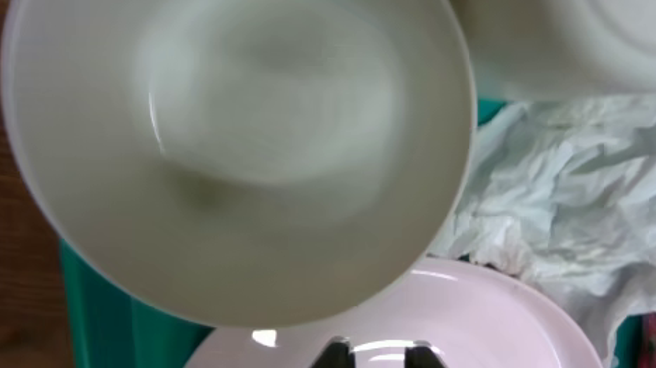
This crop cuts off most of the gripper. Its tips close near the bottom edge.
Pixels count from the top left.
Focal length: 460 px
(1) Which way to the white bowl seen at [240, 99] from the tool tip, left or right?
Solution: Left
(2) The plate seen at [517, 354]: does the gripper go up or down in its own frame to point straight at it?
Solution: Down
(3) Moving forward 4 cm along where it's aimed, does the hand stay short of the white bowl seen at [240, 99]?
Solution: Yes
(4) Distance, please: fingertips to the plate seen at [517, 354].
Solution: 0.122 m
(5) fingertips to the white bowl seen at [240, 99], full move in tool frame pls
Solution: Left by 0.046 m, then up by 0.035 m, then forward by 0.082 m
